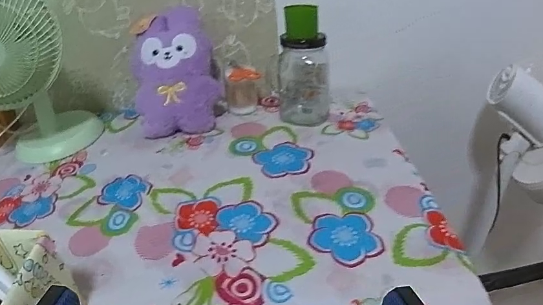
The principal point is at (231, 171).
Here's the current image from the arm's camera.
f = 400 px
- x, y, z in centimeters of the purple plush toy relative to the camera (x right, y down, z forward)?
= [-8.2, -13.5, 61.3]
